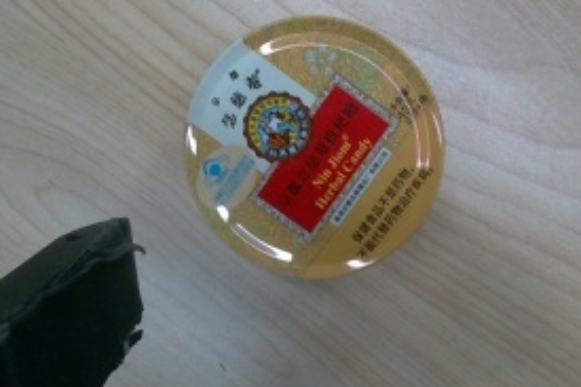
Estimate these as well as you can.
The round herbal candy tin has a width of 2.7 in.
